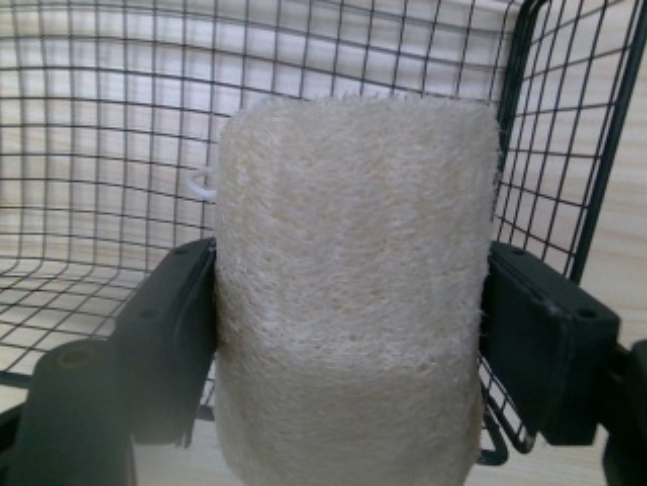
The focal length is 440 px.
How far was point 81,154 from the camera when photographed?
198mm

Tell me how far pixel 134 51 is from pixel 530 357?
0.623ft

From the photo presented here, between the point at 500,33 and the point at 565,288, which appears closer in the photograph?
the point at 565,288

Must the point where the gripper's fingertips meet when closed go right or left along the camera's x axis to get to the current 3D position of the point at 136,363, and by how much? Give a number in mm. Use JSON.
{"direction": "left", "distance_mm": 33}

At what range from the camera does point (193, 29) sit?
0.182 metres

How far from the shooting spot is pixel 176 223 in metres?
0.202

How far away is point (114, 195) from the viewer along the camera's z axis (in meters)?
0.202

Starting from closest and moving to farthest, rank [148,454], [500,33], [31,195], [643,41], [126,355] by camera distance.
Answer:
[126,355]
[643,41]
[500,33]
[31,195]
[148,454]

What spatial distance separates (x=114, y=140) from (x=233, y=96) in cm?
6.0

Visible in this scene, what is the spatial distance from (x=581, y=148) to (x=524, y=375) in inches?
5.58

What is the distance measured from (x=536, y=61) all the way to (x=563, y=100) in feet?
0.063

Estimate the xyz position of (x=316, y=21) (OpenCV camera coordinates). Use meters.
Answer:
(-0.003, -0.090, 0.178)

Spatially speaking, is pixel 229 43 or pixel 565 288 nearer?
pixel 565 288

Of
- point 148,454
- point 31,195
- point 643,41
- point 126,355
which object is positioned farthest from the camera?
point 148,454

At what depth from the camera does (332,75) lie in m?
0.183

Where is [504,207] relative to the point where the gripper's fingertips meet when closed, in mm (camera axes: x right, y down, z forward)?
(69, -21, 69)

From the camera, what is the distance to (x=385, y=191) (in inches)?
2.73

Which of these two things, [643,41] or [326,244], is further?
[643,41]

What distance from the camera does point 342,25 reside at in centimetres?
17.8

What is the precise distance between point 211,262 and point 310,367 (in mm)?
31

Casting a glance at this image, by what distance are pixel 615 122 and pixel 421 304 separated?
0.076m

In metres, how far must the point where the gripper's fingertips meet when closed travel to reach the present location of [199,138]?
0.113

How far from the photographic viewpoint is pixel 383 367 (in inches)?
2.98

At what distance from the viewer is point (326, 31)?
0.179 metres

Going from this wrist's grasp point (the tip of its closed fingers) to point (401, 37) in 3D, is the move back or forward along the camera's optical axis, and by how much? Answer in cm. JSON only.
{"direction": "forward", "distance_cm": 6.5}

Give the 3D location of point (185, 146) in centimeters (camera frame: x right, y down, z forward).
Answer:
(-6.2, -4.3, 19.4)

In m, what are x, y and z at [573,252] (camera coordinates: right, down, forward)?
(0.067, 0.002, 0.121)
